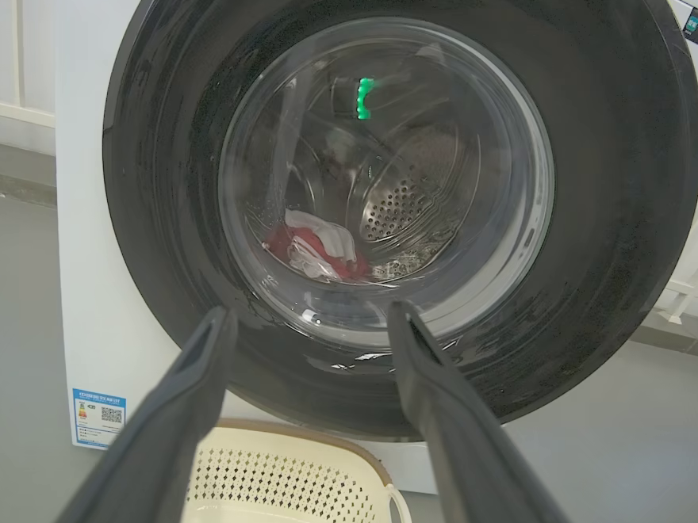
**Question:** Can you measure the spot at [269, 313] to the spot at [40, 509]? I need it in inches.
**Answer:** 14.7

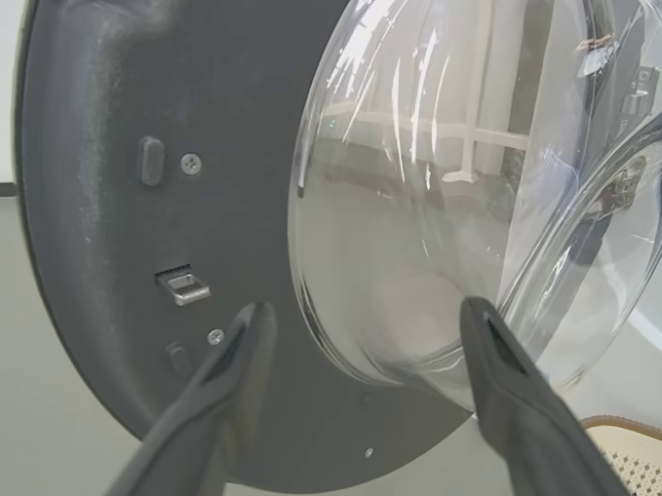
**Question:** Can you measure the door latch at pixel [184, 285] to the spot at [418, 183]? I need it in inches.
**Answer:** 3.7

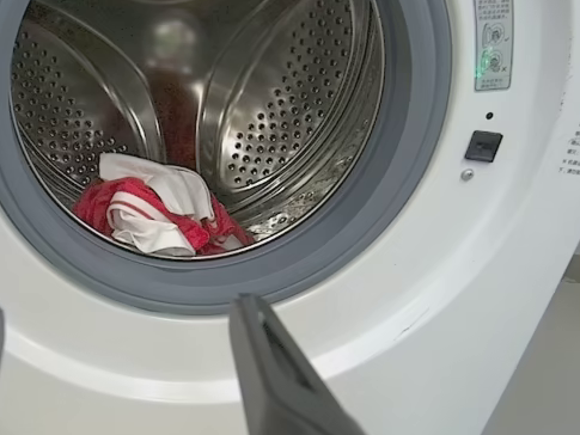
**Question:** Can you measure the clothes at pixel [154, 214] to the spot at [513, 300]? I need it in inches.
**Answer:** 11.1

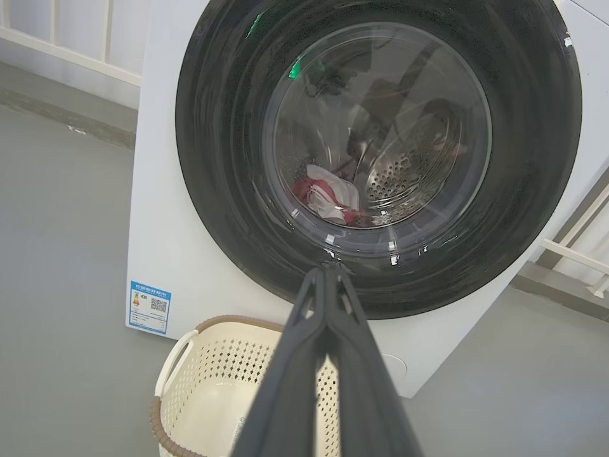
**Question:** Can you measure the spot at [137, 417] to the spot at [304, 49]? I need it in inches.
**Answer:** 21.4

